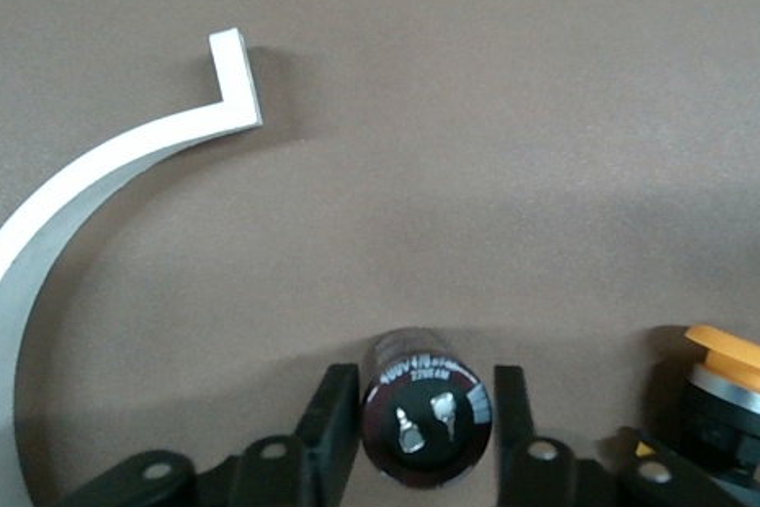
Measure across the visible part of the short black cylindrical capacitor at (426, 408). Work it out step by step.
Physical size ≈ 2.9 cm
Endpoints: (363, 408), (489, 408)
Size in the image = 489 - 363 = 126 px
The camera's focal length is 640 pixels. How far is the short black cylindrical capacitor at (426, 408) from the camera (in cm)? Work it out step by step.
Distance = focal length · physical size / size in the image = 640 · 2.9 / 126 = 14.7 cm
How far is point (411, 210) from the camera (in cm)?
18.8
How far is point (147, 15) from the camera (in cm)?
17.9
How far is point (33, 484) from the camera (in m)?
0.16
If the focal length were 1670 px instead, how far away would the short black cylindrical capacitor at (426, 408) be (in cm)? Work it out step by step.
Distance = focal length · physical size / size in the image = 1670 · 2.9 / 126 = 38.4 cm
